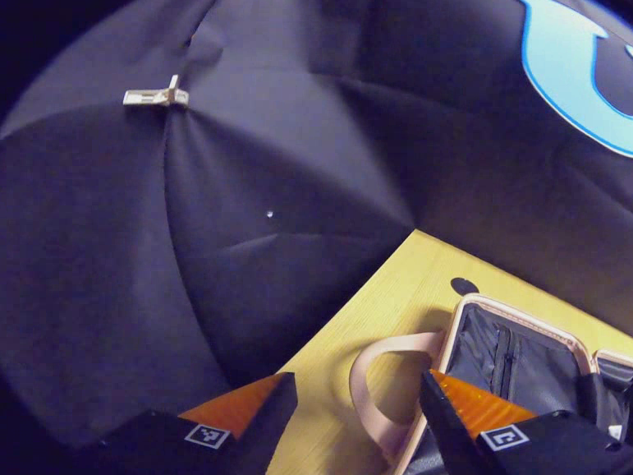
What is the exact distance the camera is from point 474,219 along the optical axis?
0.416m

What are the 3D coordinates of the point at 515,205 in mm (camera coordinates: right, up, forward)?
(324, 69, 342)

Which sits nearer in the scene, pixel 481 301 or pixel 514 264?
pixel 481 301

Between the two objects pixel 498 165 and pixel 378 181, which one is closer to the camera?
pixel 498 165

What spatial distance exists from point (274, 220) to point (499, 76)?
0.453 meters

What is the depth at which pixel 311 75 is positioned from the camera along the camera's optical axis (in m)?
0.361

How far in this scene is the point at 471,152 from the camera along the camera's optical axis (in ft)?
1.119

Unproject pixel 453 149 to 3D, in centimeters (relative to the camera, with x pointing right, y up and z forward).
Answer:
(21.2, 16.5, 35.9)

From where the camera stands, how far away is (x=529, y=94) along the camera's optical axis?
21.4cm

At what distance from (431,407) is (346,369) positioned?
17.6 centimetres

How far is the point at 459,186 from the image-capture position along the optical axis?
39.6 cm

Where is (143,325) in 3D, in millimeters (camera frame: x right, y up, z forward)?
(-290, -151, 338)

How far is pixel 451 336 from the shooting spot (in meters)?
0.226

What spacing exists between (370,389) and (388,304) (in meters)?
0.155

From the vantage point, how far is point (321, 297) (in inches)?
21.05

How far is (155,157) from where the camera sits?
0.313m

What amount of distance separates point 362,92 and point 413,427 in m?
0.500

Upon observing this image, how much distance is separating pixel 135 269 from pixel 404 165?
486 mm

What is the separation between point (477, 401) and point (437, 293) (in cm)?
32.3

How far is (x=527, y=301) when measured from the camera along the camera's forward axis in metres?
0.365

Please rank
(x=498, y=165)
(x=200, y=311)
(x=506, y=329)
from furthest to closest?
(x=200, y=311) → (x=498, y=165) → (x=506, y=329)

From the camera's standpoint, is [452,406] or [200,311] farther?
[200,311]

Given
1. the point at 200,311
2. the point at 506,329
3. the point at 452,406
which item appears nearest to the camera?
the point at 452,406
